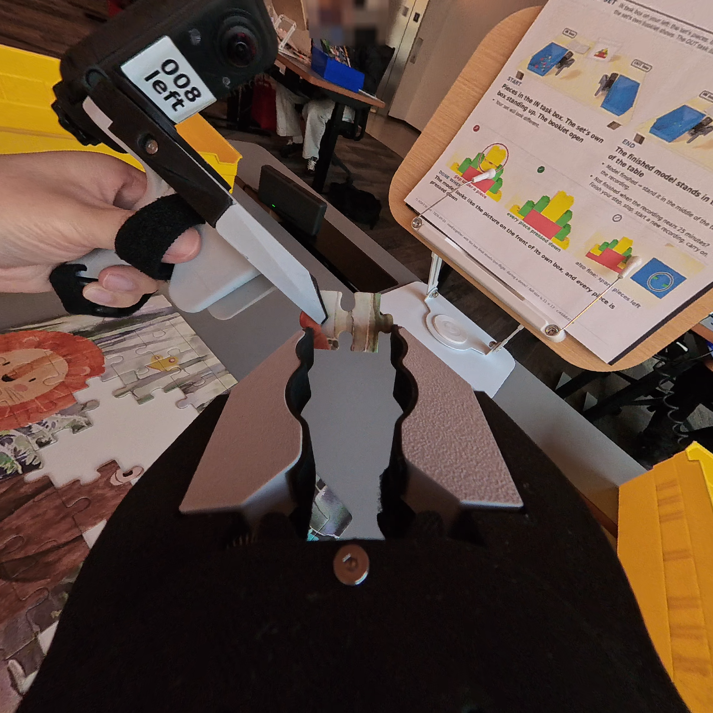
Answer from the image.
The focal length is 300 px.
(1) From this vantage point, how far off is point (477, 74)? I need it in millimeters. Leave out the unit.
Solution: 327
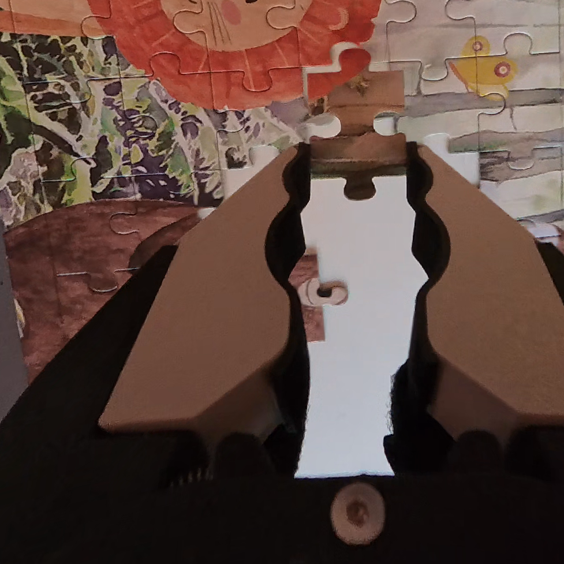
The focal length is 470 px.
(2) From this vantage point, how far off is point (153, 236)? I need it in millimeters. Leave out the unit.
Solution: 180
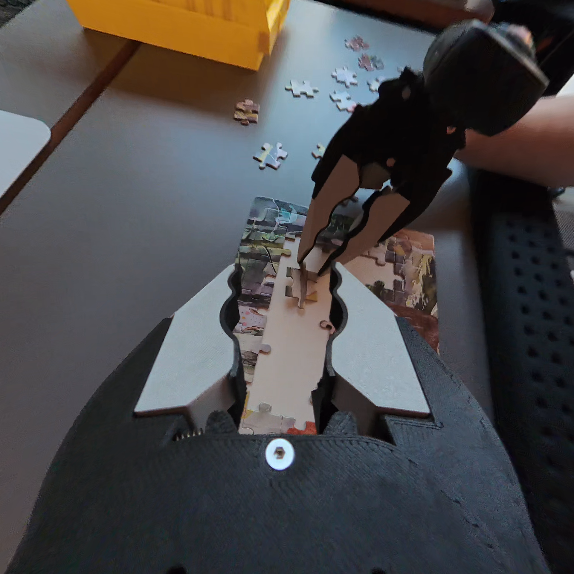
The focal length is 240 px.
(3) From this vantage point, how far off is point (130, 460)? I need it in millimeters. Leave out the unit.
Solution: 53
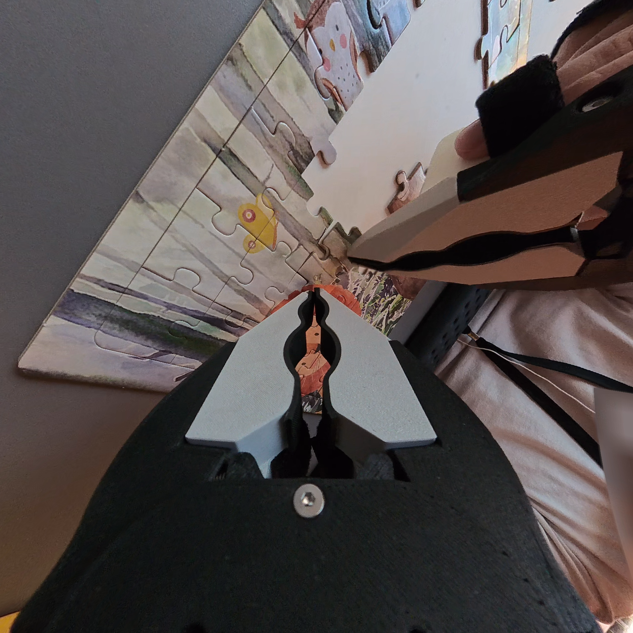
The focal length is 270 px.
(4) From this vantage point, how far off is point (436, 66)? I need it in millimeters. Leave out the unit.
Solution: 139
